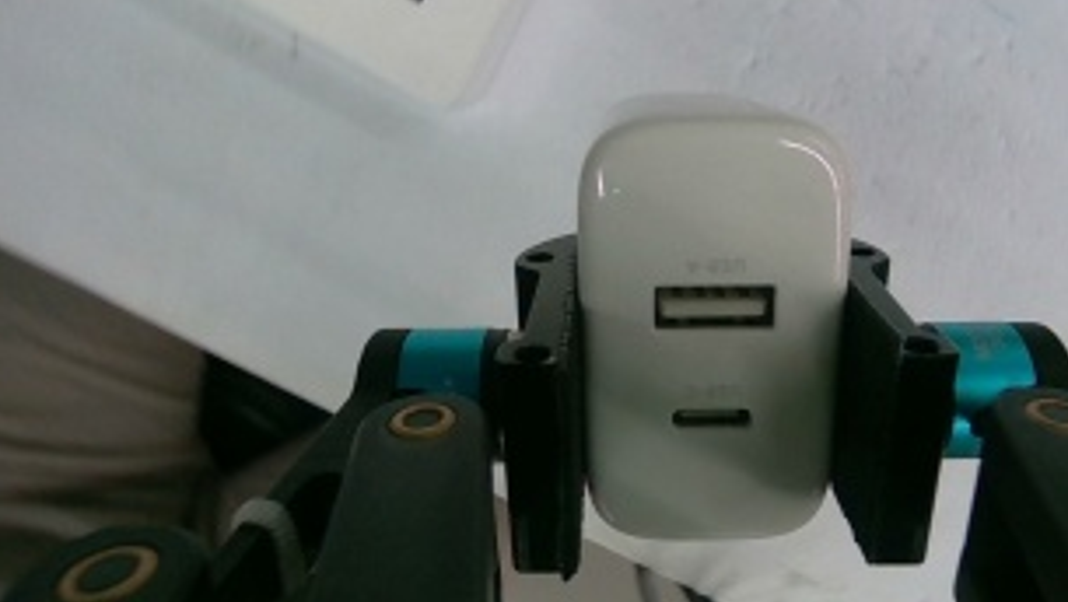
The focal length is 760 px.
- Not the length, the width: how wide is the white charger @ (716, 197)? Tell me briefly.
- For the white charger @ (716, 197), the width is 3.1 centimetres.
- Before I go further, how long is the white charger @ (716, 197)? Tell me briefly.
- Physically, the white charger @ (716, 197) is about 5.8 centimetres in length.
